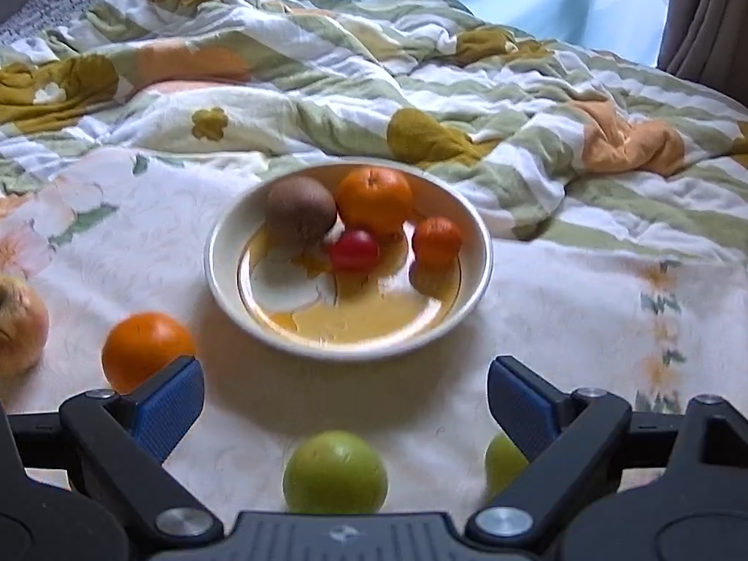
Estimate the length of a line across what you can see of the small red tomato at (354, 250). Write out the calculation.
Actual size ≈ 3.5 cm
Opposite edges: (328, 250), (379, 250)
Apparent size = 379 − 328 = 51 px
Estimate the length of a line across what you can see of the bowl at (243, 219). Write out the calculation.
Actual size ≈ 19.2 cm
Opposite edges: (209, 286), (490, 237)
Apparent size = √((490 − 209)² + (286 − 237)²) = 285 px
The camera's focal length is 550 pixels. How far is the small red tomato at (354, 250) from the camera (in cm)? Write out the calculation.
Distance from the camera = focal length × actual size / apparent size = 550 × 3.5 / 51 = 37.7 cm
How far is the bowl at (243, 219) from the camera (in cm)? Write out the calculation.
Distance from the camera = focal length × actual size / apparent size = 550 × 19.2 / 285 = 37.1 cm
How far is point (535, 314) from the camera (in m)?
0.359
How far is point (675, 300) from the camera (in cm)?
36.3
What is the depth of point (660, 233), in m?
0.693
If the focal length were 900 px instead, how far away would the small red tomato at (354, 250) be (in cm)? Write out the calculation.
Distance from the camera = focal length × actual size / apparent size = 900 × 3.5 / 51 = 61.8 cm
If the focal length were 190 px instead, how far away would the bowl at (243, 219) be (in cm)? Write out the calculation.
Distance from the camera = focal length × actual size / apparent size = 190 × 19.2 / 285 = 12.8 cm
